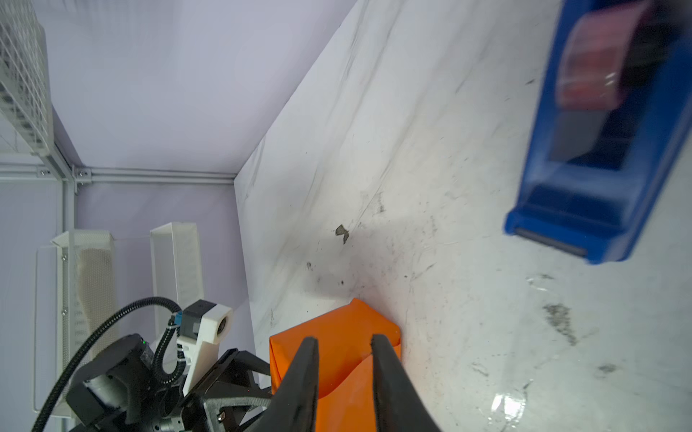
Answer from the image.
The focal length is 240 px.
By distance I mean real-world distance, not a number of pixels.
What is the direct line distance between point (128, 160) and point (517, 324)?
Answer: Around 84.6 cm
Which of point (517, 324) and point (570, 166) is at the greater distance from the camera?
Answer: Point (517, 324)
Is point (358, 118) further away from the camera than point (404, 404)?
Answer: Yes
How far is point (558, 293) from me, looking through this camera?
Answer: Around 17.8 cm
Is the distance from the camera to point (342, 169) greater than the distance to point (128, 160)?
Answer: No
